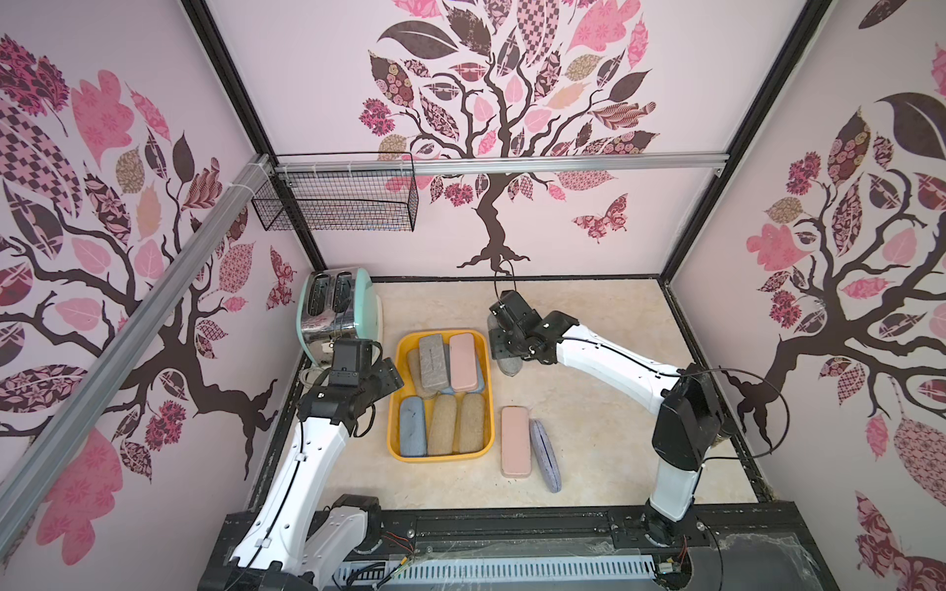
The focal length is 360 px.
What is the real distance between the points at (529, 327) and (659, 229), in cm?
77.1
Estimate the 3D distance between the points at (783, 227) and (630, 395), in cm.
61.6
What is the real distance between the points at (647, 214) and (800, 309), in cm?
49.5
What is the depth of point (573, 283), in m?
1.234
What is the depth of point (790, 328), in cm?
78.8
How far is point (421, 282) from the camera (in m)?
1.239
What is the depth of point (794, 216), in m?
0.774
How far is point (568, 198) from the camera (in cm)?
106.6
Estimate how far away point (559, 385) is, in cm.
98.2
